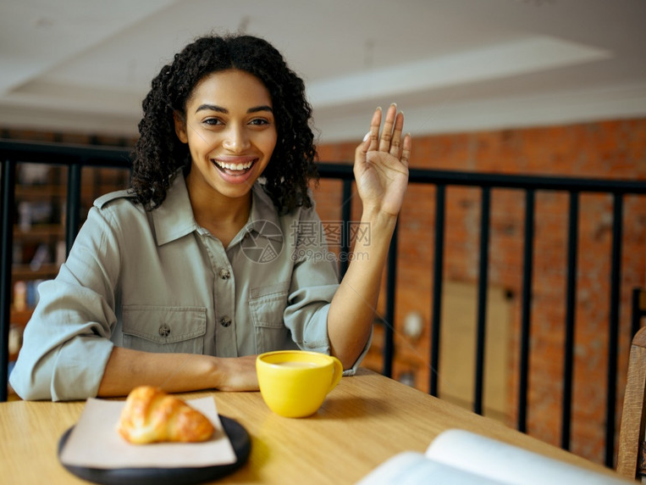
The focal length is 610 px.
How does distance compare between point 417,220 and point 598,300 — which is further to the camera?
point 417,220

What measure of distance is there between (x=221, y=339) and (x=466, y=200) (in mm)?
4962

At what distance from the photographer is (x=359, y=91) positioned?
5.75 metres

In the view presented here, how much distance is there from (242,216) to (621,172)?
4.22m

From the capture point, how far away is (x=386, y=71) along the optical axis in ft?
17.9

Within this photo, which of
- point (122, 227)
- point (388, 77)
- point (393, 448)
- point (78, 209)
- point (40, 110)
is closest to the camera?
point (393, 448)

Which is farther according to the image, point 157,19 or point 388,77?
point 388,77

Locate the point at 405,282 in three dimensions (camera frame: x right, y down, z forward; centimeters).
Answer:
(84, 41, 631)

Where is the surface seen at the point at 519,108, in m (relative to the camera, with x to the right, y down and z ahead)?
(1.65, -1.12, 5.19)

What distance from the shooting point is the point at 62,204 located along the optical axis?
6740 millimetres

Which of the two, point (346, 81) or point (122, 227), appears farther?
point (346, 81)

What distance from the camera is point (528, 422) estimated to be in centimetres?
525

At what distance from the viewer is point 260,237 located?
1.08m

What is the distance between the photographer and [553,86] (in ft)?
15.3

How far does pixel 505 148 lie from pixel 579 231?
100 centimetres

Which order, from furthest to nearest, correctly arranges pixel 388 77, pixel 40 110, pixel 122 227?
1. pixel 40 110
2. pixel 388 77
3. pixel 122 227

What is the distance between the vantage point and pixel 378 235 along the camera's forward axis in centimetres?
100

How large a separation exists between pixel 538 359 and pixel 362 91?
284 cm

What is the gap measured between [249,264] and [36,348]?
37cm

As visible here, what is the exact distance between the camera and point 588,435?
4.83 metres

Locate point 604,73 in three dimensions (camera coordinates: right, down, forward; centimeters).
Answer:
(183, -110, 405)

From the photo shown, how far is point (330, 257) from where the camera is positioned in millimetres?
1117

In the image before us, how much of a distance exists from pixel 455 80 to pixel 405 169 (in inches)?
158
